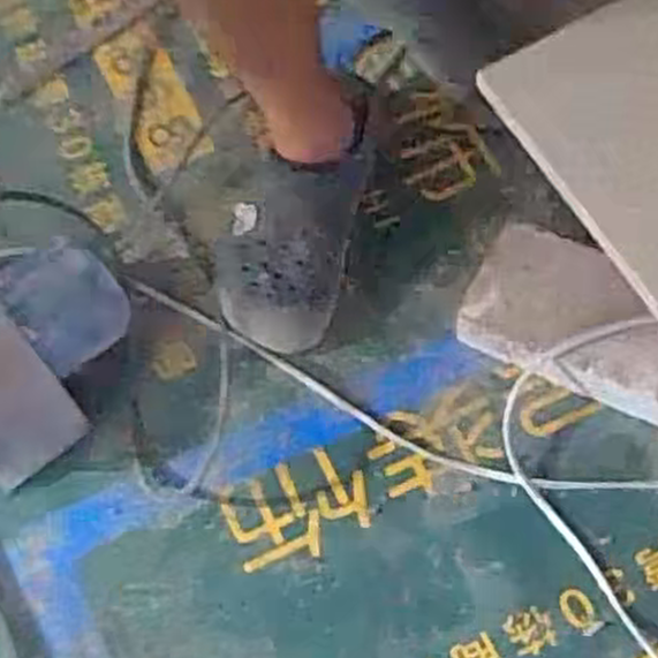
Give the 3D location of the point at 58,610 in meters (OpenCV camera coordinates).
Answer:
(-0.215, 0.225, 0.703)

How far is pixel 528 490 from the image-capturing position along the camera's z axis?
2.358ft

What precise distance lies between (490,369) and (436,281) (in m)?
0.103

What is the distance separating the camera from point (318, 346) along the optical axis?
2.630ft

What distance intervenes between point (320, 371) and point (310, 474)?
9.3 cm

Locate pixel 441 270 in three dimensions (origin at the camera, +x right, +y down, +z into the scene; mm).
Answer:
(104, -49, 838)

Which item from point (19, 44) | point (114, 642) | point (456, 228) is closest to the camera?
point (114, 642)

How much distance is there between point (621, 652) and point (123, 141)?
2.137 ft

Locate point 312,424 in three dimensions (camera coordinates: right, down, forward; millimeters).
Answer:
(-13, 84, 770)

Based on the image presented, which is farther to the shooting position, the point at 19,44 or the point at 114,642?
the point at 19,44

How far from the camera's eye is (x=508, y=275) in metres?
0.760

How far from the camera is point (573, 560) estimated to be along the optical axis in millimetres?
695

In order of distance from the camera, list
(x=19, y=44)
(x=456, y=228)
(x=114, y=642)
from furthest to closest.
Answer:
(x=19, y=44)
(x=456, y=228)
(x=114, y=642)

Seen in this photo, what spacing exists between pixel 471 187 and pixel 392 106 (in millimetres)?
113

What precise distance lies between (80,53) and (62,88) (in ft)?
0.129

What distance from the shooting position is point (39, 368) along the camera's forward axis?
748 millimetres

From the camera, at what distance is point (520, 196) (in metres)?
0.850

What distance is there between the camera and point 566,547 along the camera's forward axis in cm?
70.0

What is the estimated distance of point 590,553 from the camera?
2.290 feet

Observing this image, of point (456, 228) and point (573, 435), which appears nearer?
point (573, 435)

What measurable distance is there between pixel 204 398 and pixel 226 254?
0.418 ft

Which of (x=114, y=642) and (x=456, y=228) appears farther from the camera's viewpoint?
(x=456, y=228)

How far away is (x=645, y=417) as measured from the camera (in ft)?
2.388
